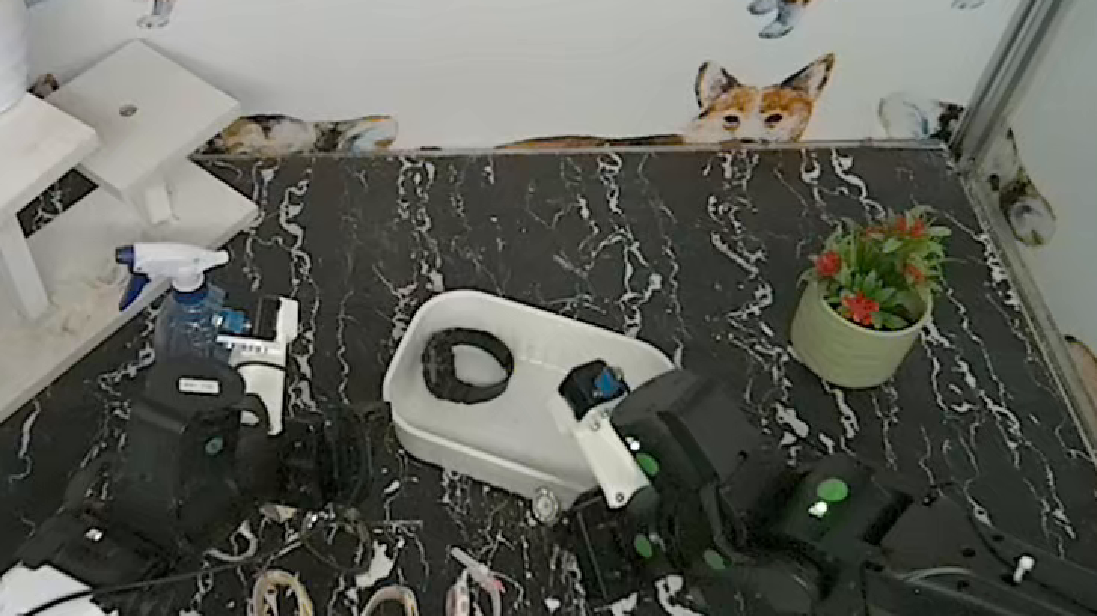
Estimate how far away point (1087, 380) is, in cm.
110.7
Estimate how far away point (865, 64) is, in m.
1.22
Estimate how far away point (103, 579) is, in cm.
59.5
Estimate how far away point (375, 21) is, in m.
1.15
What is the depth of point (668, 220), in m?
1.19
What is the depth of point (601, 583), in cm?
71.7
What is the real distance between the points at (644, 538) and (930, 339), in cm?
52.9
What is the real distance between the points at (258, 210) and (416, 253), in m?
0.18
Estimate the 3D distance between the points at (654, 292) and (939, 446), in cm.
28.9
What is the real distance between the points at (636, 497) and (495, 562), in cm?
24.5
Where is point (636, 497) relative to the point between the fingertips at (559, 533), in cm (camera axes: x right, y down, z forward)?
3.5, -4.8, -9.9
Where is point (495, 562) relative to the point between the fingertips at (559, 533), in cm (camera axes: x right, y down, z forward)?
-3.8, 5.2, 11.2
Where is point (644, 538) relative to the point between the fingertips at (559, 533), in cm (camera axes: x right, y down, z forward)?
3.5, -2.8, -12.2
